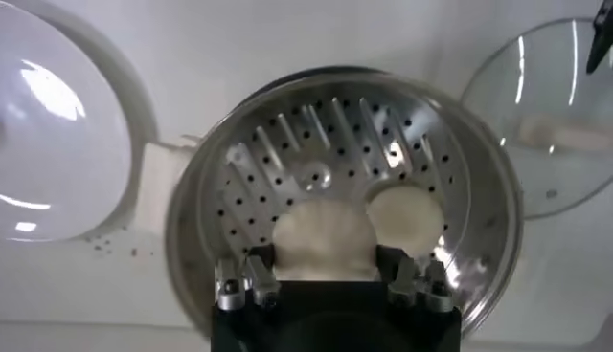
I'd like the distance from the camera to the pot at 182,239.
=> Approximately 27.6 cm.
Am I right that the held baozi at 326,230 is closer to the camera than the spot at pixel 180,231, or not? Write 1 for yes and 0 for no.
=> 1
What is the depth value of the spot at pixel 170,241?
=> Approximately 25.9 cm.
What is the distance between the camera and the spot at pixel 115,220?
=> Approximately 48.2 cm.
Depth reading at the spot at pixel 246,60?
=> Approximately 40.8 cm.
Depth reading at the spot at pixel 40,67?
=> Approximately 39.3 cm.
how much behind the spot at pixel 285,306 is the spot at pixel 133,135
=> Approximately 27.5 cm.
